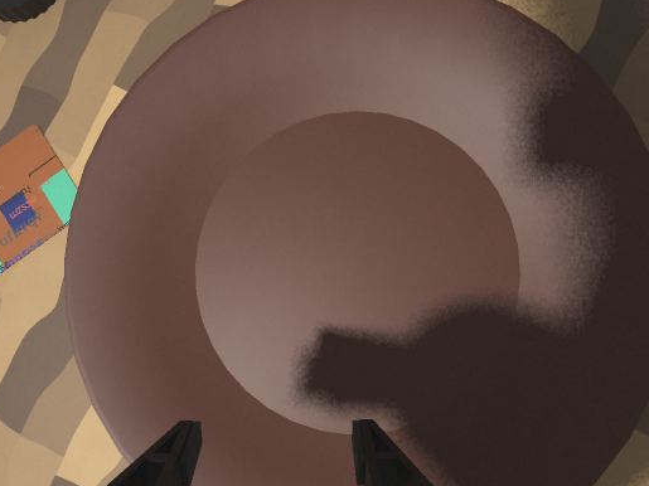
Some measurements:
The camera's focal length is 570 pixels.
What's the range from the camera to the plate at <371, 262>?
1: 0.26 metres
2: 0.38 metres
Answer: 1
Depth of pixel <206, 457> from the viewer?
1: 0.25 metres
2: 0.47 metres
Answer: 1
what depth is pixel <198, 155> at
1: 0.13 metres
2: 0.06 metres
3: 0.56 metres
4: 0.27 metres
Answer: 4
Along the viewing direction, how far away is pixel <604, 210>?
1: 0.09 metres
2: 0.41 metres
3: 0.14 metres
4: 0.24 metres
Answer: 4
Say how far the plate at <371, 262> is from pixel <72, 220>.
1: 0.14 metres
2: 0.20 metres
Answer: 1
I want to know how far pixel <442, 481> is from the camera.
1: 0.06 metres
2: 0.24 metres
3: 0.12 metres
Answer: 2
